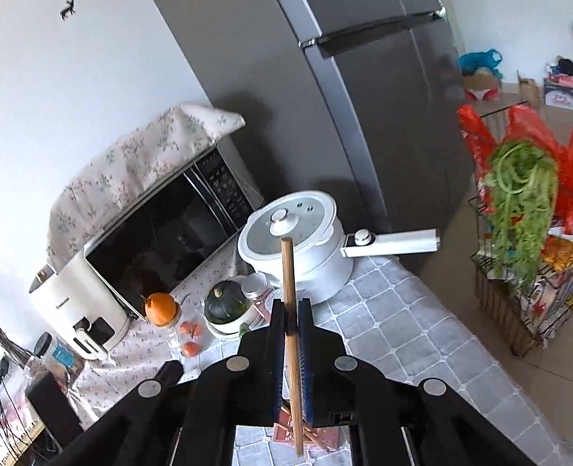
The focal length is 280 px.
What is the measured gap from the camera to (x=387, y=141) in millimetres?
626

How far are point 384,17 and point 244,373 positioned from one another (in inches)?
31.27

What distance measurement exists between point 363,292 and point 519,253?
0.346m

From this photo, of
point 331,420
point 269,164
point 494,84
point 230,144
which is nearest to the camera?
point 331,420

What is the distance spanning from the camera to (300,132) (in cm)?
70.7

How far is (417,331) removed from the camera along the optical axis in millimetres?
467

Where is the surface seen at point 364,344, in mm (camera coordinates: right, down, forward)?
(151, 215, 501)

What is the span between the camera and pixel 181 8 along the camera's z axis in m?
0.621

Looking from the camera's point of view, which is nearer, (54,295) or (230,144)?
(54,295)

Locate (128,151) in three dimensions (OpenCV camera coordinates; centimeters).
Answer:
(-35.3, -18.4, 54.5)

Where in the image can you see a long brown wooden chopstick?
(288, 330)

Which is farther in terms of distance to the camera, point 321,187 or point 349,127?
point 321,187

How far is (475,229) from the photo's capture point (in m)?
0.922

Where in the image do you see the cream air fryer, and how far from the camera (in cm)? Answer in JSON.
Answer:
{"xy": [80, 303], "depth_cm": 59.7}

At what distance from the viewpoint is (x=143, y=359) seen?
2.355ft

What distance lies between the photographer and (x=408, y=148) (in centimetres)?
68.9

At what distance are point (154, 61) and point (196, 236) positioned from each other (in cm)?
64.5

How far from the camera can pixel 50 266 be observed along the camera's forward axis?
1.470 ft

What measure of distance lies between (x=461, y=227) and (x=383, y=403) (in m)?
1.114
